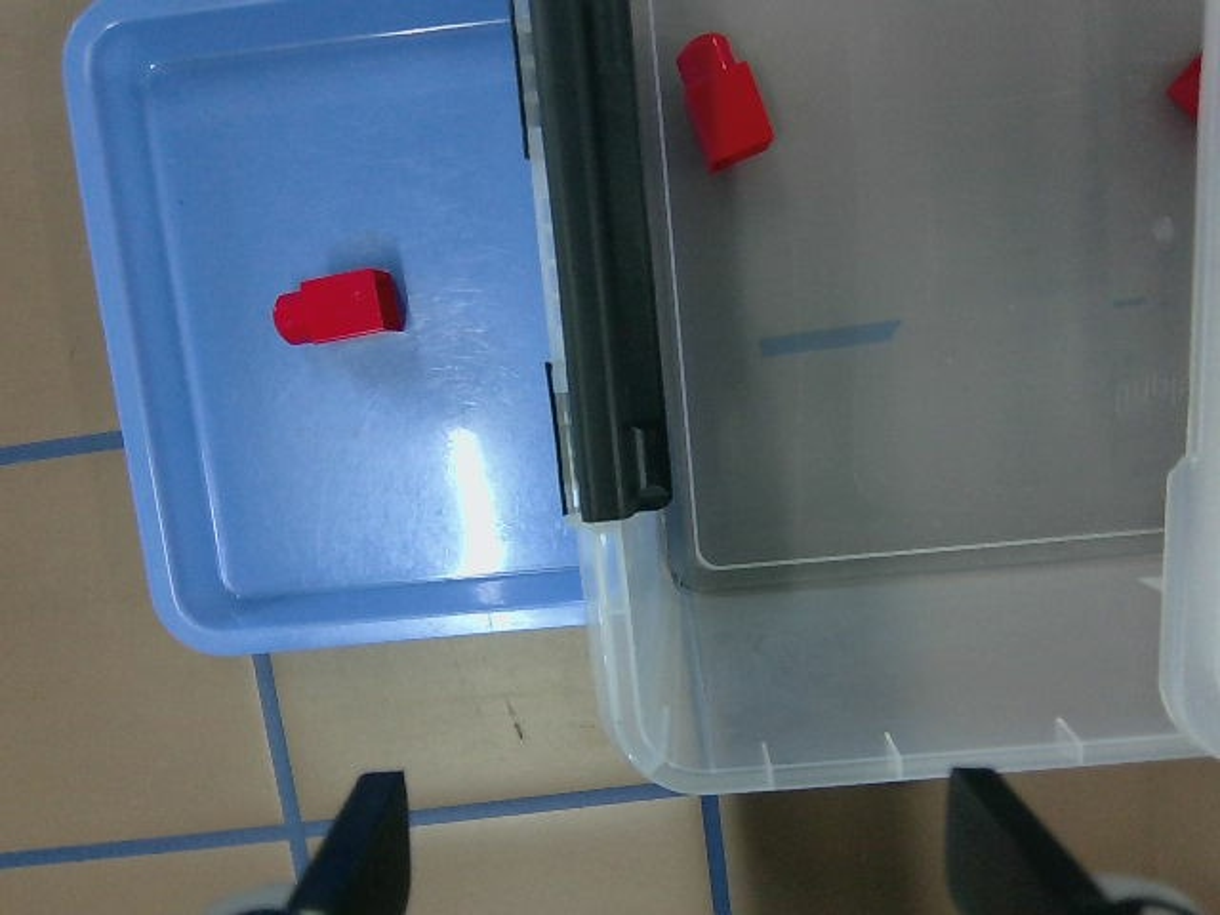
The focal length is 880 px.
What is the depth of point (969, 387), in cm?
45.9
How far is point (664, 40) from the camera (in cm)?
43.8
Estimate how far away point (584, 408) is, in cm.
29.2
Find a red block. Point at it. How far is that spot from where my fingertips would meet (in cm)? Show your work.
Where the fingertips would meet: pixel (682, 778), depth ≈ 16.0 cm
Red block: pixel (340, 305), depth ≈ 43.7 cm
Forward = object depth − fingertip depth = 43.7 − 16.0 = 27.7 cm
Right of the fingertips ≈ -15.0 cm
Down from the fingertips ≈ -13.3 cm
Distance = √(forward² + right² + down²) = √(27.7² + (-15.0)² + (-13.3)²) = 34.2 cm
